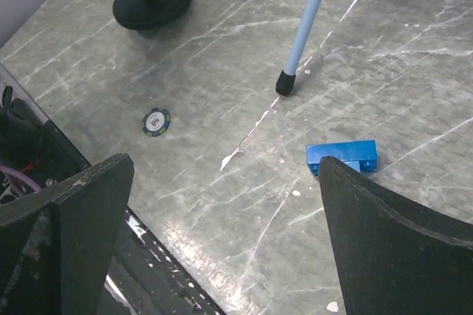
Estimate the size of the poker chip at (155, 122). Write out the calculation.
Physical span ≈ 3.7 cm
Edges: (153, 135), (158, 108)
Span in pixels = √((158 − 153)² + (135 − 108)²) = 27 px
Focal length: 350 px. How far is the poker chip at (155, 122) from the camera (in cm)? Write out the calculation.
Distance = focal length × physical span ÷ span in pixels = 350 × 3.7 ÷ 27 = 48.0 cm
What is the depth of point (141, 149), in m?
0.447
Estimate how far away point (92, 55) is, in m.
0.549
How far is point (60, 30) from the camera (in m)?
0.602
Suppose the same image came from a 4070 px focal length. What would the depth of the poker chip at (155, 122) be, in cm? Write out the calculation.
Distance = focal length × physical span ÷ span in pixels = 4070 × 3.7 ÷ 27 = 557.7 cm
